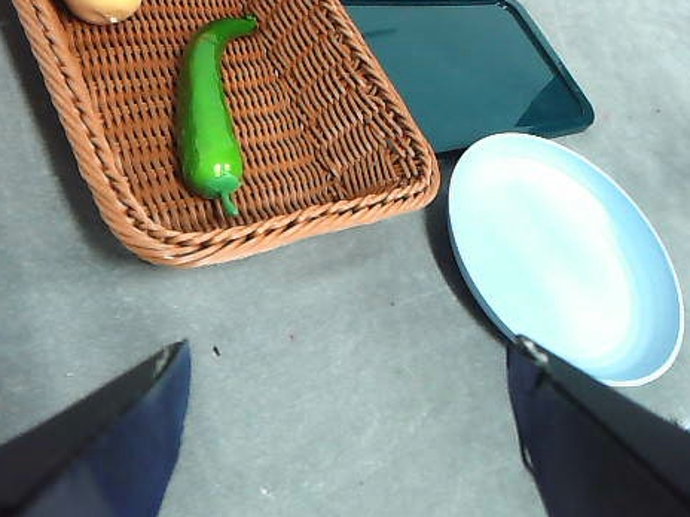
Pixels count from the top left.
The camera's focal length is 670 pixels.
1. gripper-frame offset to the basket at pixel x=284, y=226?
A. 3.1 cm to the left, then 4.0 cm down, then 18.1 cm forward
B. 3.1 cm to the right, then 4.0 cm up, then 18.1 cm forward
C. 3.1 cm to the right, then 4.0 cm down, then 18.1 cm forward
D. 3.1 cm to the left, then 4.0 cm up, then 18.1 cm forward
A. 3.1 cm to the left, then 4.0 cm down, then 18.1 cm forward
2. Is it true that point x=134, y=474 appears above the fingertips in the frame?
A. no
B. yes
A. no
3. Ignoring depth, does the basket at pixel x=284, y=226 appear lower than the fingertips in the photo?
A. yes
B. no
B. no
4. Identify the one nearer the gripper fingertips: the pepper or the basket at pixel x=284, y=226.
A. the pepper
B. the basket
B. the basket
